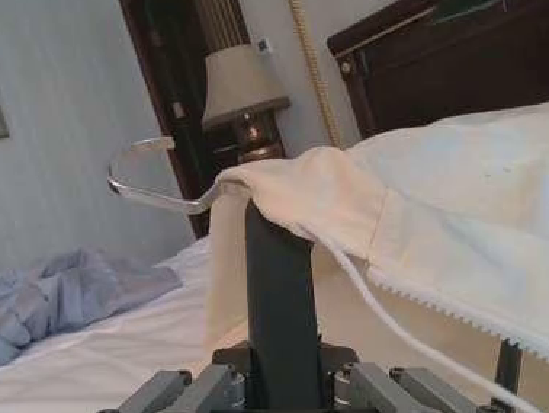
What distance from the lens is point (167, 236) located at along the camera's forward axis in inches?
147.54

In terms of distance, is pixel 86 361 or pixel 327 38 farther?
pixel 327 38

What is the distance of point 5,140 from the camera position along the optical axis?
322.0 cm

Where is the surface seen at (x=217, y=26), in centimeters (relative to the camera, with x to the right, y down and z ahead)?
(-29.9, -93.0, 299.8)

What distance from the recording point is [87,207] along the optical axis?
3459 millimetres

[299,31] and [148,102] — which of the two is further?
[148,102]

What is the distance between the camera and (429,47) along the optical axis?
82.44 inches

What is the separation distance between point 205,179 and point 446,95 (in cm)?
199.4

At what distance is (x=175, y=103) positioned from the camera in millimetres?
3726

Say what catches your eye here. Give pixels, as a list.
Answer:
- clothes [507,223]
- hanger [173,202]

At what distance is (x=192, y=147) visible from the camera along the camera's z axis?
3.735 meters

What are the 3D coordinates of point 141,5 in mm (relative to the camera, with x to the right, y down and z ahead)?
(-852, -1287, 3674)

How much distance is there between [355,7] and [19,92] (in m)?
2.055

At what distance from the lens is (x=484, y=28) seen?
1925mm

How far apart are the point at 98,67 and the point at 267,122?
1.421 m

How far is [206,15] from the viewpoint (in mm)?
3031

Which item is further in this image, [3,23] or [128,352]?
[3,23]

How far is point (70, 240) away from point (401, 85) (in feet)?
7.103
